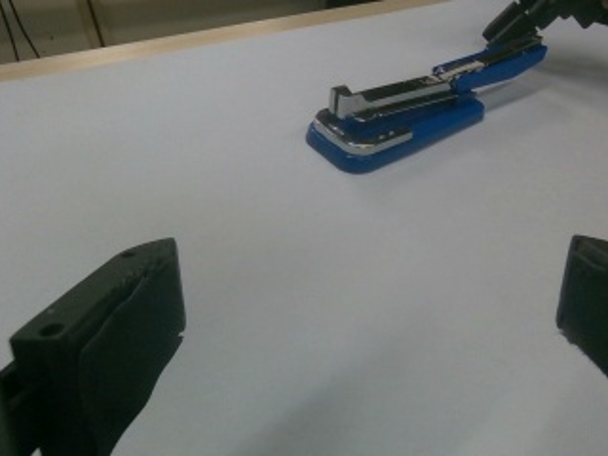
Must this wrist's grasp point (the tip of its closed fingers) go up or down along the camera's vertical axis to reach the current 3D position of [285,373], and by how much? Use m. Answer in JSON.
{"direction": "down", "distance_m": 0.048}

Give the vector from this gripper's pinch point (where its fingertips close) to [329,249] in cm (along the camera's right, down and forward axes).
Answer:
(-0.4, 0.3, 9.2)

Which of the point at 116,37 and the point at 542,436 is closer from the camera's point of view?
the point at 542,436

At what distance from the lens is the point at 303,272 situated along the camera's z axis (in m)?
0.194

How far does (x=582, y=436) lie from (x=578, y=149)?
211 mm

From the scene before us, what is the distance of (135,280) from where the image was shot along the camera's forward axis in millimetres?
76

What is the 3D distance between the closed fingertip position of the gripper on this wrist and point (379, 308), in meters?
0.074

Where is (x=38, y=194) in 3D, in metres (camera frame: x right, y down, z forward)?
(-0.144, -0.018, 0.232)

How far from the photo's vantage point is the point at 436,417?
146mm

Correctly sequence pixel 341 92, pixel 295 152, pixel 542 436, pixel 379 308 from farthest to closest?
pixel 295 152 > pixel 341 92 > pixel 379 308 > pixel 542 436

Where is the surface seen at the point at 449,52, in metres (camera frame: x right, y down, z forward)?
(0.143, -0.173, 0.397)

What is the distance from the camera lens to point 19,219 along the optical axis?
0.714 feet

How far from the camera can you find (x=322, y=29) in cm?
43.2

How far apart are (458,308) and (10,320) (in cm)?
18.8

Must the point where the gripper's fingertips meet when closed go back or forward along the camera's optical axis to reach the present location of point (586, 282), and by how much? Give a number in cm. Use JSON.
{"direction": "back", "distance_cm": 3.3}

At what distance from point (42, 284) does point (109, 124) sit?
13.7 cm

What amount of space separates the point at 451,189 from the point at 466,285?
7.4 cm

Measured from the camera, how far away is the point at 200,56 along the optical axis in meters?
0.371

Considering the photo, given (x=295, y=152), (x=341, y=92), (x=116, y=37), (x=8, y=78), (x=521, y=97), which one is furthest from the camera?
(x=116, y=37)

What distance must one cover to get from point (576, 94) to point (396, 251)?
0.266 m

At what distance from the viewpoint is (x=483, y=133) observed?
28.8 centimetres

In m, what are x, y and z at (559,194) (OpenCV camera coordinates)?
(0.155, -0.020, 0.240)

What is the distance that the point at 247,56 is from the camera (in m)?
0.376

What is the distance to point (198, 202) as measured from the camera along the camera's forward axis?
0.750 feet

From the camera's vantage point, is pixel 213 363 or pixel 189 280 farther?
pixel 189 280

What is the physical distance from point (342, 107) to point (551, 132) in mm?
169

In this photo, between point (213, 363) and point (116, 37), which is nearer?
point (213, 363)
